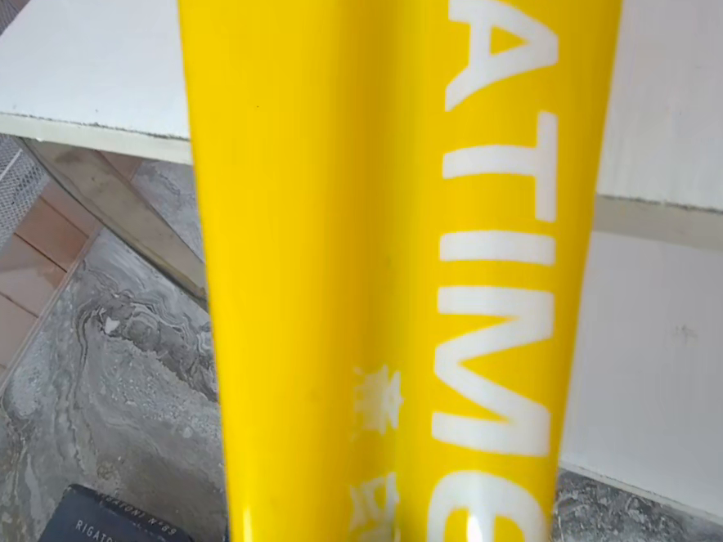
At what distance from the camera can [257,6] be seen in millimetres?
62

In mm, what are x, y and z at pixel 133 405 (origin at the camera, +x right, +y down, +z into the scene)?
(-240, 131, 584)

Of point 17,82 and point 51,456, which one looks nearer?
point 17,82

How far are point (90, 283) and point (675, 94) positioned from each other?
0.689 m

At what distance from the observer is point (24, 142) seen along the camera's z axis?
11.61 inches

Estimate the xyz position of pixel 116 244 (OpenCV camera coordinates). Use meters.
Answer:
(-0.316, -0.034, 0.708)

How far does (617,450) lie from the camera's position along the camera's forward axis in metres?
0.371

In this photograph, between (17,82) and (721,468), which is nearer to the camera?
(17,82)

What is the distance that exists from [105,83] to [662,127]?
0.727 ft

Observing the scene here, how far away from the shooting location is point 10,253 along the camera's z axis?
700mm

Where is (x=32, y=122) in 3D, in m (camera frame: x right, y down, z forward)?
(-0.152, -0.065, 0.252)

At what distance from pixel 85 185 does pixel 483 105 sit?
0.331 metres

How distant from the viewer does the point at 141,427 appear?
1.861 ft

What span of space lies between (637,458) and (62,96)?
0.390 meters

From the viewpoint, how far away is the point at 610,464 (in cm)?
36.8

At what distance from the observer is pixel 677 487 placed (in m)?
0.351

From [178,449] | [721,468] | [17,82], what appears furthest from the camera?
[178,449]

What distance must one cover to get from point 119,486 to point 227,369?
0.560 m

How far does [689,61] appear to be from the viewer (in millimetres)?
155

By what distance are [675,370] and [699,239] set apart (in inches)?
11.23

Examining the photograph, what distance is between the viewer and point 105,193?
1.145 ft

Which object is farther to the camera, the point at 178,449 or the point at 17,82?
the point at 178,449

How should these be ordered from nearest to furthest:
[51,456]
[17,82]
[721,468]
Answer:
1. [17,82]
2. [721,468]
3. [51,456]
